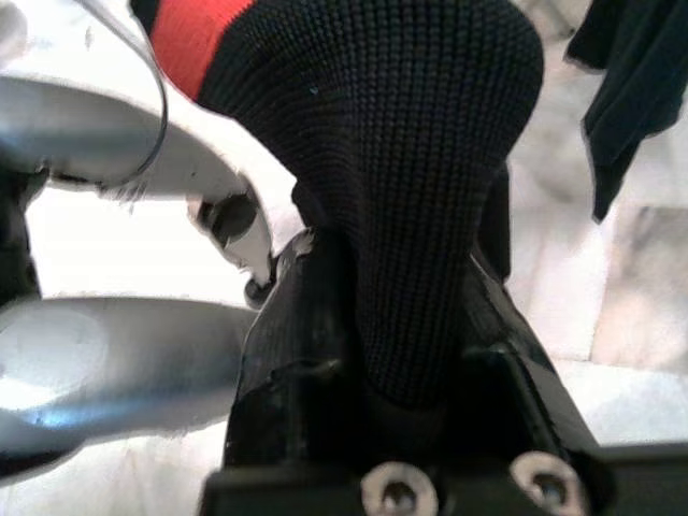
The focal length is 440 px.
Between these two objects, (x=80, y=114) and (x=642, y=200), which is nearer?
(x=80, y=114)

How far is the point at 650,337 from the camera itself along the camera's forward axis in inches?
29.36

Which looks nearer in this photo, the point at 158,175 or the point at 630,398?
the point at 158,175

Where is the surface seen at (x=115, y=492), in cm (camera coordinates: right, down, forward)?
(-53.6, 56.8, 101.0)

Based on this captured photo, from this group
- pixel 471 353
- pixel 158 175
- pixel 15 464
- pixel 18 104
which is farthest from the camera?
pixel 158 175

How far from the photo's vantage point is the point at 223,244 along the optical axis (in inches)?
22.72

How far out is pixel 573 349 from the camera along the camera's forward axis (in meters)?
0.776

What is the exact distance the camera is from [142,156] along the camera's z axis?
0.421 m

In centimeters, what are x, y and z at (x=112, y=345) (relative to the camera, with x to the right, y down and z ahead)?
(-14.5, 5.9, 27.0)

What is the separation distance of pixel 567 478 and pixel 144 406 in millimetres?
274

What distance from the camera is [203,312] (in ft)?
1.043

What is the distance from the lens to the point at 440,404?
2.38 inches

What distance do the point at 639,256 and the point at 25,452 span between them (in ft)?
3.057

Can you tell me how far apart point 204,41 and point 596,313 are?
2.897 ft

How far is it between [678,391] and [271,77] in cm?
89.1

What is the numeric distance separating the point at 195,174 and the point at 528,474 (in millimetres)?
474

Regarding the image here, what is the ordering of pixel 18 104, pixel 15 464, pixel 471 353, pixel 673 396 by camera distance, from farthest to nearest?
pixel 673 396
pixel 18 104
pixel 15 464
pixel 471 353

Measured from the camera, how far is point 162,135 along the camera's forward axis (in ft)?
1.405

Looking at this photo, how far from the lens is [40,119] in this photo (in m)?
0.356

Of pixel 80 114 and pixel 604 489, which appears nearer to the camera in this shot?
pixel 604 489

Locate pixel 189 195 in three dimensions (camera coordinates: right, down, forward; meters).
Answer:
(-0.176, -0.065, 0.493)

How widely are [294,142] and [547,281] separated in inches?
34.37

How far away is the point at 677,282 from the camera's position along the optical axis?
766 millimetres
